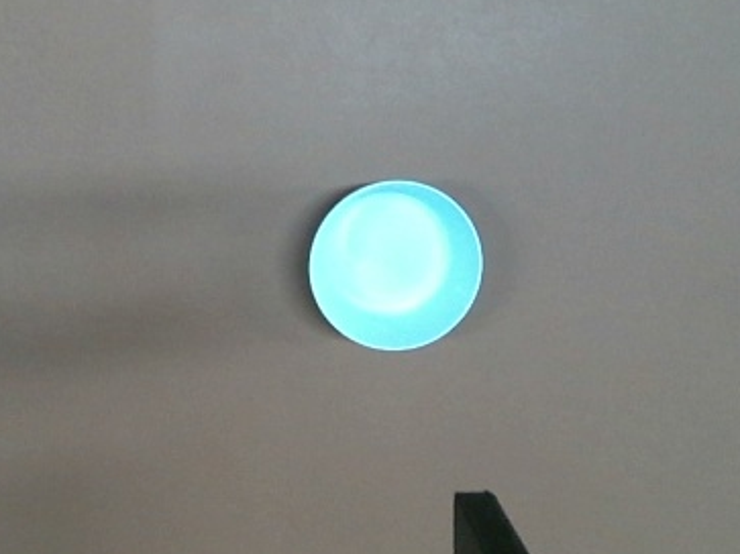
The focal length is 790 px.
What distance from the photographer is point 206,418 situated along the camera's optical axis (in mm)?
602

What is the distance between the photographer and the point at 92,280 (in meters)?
0.569

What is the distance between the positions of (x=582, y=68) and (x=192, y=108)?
0.924 feet

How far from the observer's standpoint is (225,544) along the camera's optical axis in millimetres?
626

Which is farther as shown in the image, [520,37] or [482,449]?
[482,449]

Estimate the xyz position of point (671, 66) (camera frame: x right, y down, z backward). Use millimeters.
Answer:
(215, -153, -586)

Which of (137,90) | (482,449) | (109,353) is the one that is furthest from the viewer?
(482,449)

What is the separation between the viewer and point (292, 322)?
594 mm

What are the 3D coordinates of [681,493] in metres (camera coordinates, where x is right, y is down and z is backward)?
(0.241, 0.168, -0.661)

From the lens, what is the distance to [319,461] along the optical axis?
620 millimetres

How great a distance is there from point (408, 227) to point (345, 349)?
0.105m

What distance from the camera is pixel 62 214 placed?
0.556 meters

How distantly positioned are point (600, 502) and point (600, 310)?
155mm

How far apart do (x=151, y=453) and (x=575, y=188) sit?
0.377m

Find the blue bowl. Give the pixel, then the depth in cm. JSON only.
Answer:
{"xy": [392, 263], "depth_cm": 58.6}

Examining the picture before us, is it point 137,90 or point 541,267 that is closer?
point 137,90

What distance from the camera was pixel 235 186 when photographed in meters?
0.567

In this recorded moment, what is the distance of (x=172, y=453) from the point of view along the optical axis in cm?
60.4
